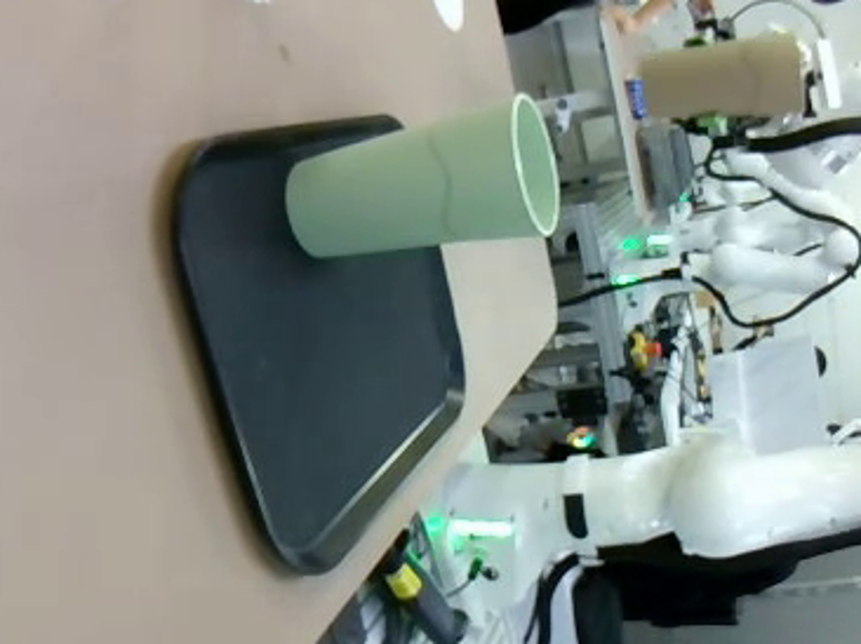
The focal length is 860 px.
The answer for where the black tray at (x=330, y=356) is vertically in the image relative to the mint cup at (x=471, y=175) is down.
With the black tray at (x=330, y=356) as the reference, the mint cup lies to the right in the picture.
